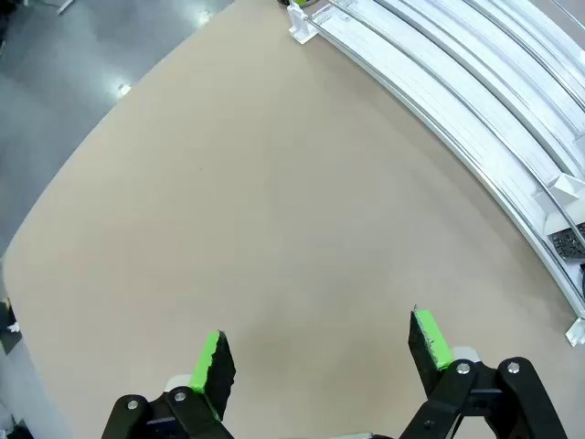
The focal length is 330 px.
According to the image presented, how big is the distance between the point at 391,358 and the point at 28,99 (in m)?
2.540

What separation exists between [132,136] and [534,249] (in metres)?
0.373

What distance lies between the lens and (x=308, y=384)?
0.772ft

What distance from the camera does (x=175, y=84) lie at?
295 mm

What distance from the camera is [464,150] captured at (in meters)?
0.225

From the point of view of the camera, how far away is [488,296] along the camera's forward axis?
0.216 metres

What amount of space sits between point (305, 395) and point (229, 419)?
7.2 centimetres

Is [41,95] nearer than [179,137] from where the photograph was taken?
No

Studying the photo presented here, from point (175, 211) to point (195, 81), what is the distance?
0.127 metres

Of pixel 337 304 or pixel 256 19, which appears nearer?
pixel 337 304

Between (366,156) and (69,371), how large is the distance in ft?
1.242

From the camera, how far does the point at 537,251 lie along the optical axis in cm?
20.4

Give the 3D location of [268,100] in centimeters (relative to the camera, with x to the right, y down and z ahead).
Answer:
(-2.0, -10.6, 27.1)

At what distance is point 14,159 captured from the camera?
1583 mm

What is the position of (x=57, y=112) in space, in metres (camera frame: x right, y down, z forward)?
(-1.378, -0.652, 1.525)

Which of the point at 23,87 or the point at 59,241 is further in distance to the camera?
the point at 23,87

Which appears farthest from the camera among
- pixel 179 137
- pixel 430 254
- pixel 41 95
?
pixel 41 95

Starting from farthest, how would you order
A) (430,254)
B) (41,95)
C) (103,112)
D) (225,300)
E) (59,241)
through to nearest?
(41,95) > (103,112) > (59,241) > (225,300) > (430,254)

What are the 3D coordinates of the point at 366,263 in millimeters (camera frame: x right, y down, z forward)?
(55, 29, 238)

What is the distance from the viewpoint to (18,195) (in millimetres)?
1516

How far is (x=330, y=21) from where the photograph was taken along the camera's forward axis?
0.263 m

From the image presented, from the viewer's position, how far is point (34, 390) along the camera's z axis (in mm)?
1293

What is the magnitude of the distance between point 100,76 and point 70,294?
5.519 feet
